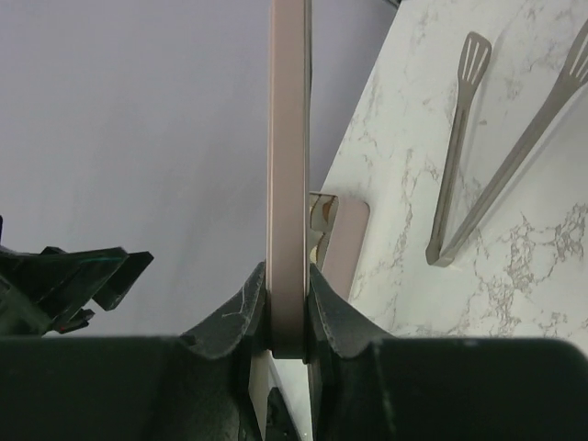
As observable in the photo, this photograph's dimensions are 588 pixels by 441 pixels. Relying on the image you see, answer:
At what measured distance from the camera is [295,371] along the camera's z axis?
2.094ft

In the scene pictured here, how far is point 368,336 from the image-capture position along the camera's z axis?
7.4 cm

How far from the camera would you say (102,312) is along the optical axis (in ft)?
2.416

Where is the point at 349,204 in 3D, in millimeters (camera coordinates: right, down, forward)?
(86, -25, 541)

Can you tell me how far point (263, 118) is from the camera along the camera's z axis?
68.5 cm

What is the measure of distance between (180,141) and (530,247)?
1.833 feet

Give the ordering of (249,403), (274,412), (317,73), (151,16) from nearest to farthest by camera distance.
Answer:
1. (249,403)
2. (151,16)
3. (274,412)
4. (317,73)

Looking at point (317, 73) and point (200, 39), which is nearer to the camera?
point (200, 39)

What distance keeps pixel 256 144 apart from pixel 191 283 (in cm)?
33.0

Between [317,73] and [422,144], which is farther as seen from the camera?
[317,73]

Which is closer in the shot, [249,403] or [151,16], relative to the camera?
[249,403]

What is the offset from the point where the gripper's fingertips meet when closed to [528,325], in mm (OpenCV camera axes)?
(212, 72, 167)

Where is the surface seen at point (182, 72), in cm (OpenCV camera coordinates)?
(-18.7, -25.4, 60.7)

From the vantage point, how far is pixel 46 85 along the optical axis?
0.552 meters

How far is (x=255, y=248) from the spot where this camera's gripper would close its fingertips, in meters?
0.652

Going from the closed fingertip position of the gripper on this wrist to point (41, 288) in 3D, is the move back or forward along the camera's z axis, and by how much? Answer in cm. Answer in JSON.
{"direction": "forward", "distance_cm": 16.5}

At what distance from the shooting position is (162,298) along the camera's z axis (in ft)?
2.519

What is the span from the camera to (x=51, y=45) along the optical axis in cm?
53.4

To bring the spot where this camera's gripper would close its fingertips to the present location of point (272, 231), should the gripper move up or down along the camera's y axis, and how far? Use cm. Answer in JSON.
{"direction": "up", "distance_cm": 1.8}

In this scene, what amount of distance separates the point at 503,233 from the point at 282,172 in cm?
32.8

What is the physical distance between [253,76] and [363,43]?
0.228m

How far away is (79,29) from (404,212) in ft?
1.813

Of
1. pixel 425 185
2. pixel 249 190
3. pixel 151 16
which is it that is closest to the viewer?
pixel 425 185

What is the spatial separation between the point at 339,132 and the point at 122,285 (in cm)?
52.0

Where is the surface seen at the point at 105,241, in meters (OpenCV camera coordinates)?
(-0.356, 0.038, 0.678)

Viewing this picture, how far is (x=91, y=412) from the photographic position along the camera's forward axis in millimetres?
30

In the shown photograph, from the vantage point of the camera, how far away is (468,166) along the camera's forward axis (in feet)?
1.357
